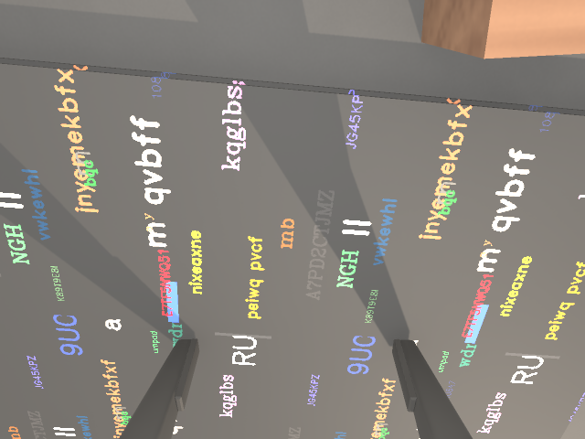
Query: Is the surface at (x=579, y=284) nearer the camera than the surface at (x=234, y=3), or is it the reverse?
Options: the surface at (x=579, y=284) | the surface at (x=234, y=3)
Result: the surface at (x=234, y=3)
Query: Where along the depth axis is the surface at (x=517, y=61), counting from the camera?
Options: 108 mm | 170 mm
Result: 108 mm
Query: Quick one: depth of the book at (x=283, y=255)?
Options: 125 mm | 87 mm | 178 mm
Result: 125 mm
